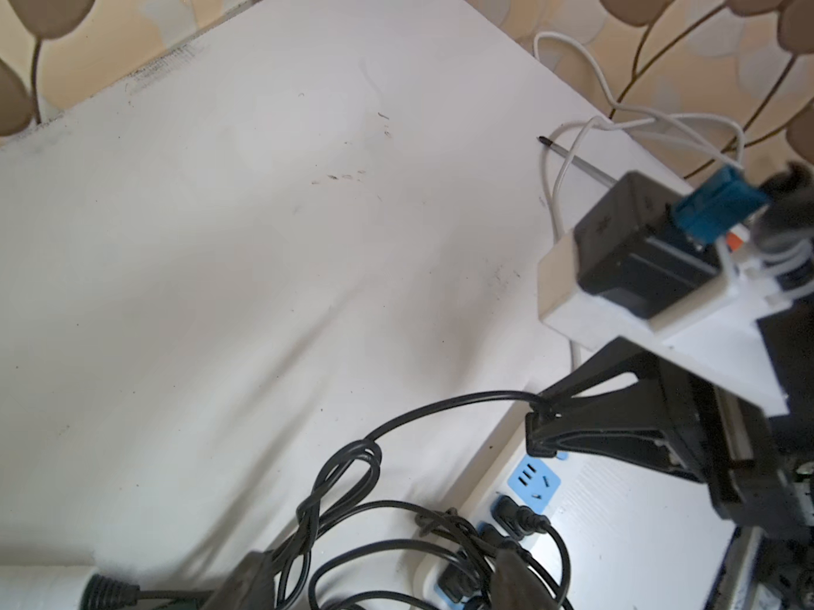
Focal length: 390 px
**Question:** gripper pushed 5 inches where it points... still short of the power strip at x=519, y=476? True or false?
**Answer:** true

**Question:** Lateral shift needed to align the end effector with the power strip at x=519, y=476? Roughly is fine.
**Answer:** 0.11 metres to the right

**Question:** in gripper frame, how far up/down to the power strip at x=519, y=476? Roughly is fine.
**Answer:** 0.13 metres down

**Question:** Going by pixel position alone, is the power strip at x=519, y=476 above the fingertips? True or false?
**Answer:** true

